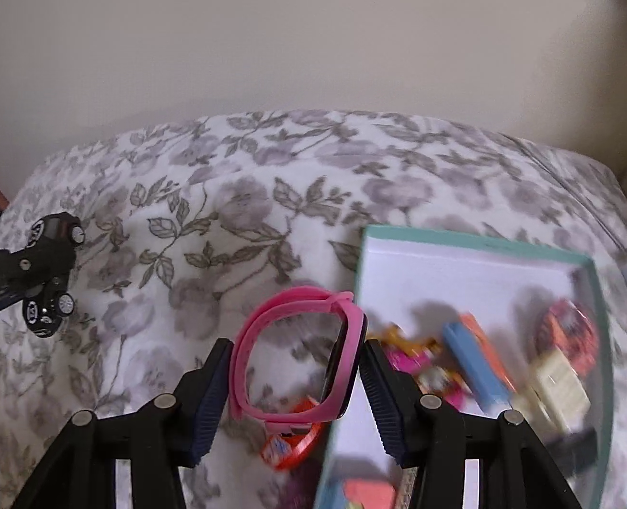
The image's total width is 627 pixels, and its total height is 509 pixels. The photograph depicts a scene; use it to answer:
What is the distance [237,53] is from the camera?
1.132 ft

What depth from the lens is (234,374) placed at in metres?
0.109

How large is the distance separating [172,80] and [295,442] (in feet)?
1.697

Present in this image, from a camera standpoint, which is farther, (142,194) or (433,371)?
(142,194)

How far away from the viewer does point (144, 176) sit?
0.357 metres

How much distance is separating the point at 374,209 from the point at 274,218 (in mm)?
96

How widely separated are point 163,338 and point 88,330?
10.3 centimetres

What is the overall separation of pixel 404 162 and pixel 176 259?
261 millimetres

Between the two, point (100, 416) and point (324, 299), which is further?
point (100, 416)

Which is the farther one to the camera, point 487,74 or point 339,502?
point 487,74

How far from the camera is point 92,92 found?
1.329 feet

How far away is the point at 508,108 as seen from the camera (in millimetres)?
322

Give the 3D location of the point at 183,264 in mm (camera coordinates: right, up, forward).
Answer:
(-125, -9, 265)

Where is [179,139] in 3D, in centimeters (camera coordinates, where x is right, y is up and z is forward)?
(-20.1, 17.9, 39.2)

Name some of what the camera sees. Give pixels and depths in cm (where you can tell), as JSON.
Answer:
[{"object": "pink watch band", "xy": [295, 312]}, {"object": "box", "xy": [470, 260], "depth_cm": 23.0}]

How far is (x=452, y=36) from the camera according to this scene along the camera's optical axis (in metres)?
0.270

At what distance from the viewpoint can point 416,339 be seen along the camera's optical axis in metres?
0.202

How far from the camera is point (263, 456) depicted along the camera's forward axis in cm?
15.5
